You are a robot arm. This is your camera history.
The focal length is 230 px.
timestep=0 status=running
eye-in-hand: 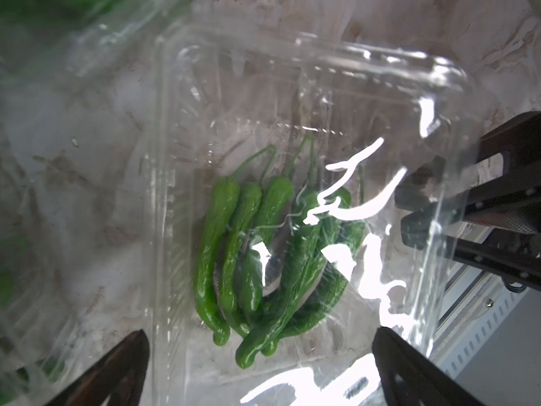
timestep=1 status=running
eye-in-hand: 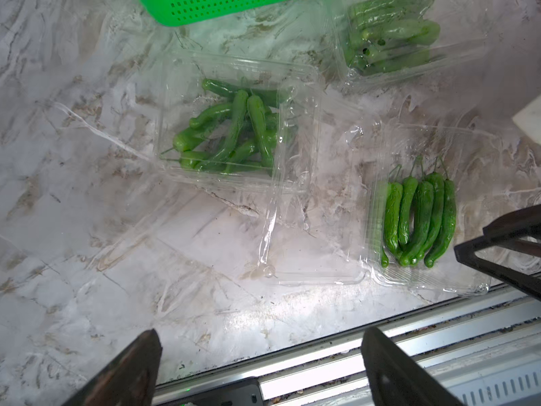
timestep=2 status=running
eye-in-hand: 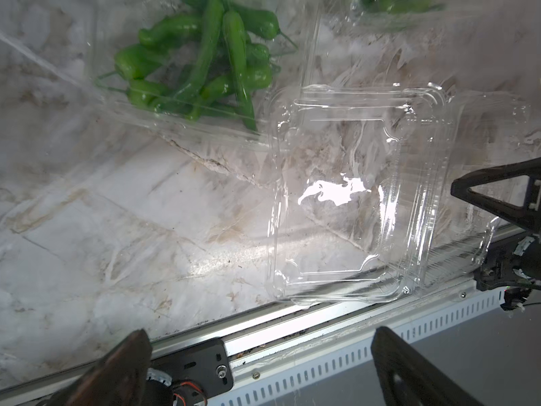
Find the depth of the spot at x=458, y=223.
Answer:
360 mm
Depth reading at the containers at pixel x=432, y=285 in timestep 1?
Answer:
311 mm
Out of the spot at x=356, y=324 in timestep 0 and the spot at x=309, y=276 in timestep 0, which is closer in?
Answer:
The spot at x=309, y=276 in timestep 0
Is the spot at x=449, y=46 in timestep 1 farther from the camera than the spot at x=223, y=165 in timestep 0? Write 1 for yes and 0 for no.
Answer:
1
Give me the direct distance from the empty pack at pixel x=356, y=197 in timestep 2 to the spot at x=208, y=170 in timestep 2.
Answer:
191 mm
